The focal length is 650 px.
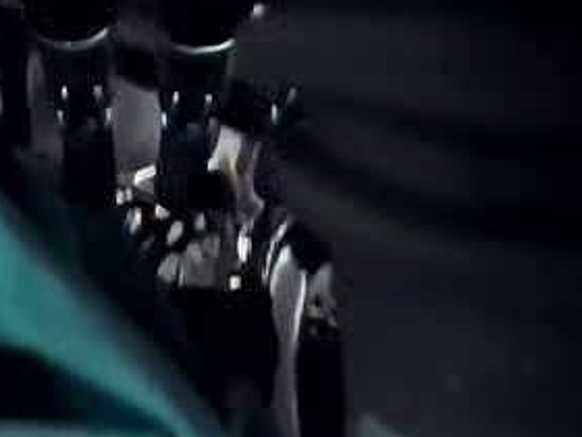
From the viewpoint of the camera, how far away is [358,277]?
0.06 metres

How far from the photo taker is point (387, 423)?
0.07m

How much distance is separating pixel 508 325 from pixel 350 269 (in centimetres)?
1.4

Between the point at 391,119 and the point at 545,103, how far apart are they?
1.2 cm

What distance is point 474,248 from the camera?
0.176 ft

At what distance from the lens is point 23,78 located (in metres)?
0.13

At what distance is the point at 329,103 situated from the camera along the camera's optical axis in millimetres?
57

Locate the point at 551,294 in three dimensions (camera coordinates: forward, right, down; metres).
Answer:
(0.054, 0.020, 0.006)

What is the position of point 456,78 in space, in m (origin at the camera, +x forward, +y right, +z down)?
(0.050, 0.011, -0.009)

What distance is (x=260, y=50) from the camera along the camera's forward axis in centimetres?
5.8

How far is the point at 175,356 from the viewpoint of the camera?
0.367 ft

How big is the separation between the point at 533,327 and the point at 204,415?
0.05 meters

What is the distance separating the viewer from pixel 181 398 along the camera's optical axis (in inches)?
3.60

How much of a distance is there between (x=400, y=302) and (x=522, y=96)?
0.02 metres

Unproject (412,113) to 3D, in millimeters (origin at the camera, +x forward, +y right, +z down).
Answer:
(54, 9, -8)

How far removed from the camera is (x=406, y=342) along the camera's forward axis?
0.205 feet
